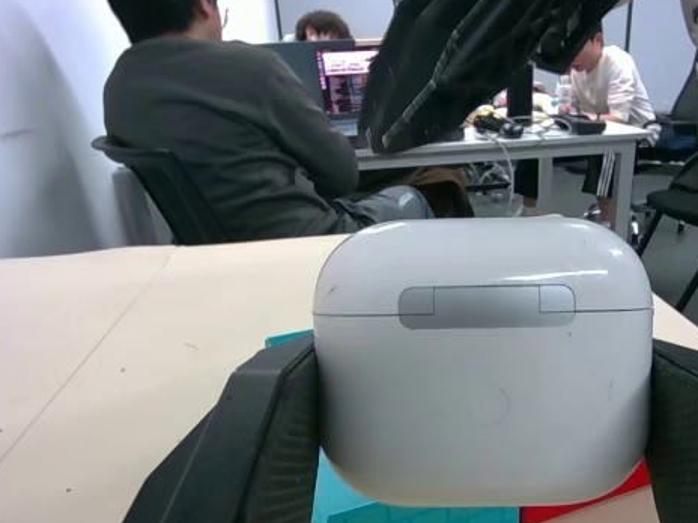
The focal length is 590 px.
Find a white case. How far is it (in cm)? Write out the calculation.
Location: (485, 346)
Edge pixels: (320, 365), (649, 359)
Apparent span = √((649 - 320)² + (365 - 359)²) = 329 px
Physical span ≈ 5.0 cm
Depth = focal length · physical span / apparent span = 590 · 5.0 / 329 = 9.0 cm
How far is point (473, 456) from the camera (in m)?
0.089
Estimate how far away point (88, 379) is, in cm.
41.1
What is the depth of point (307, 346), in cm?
9.3
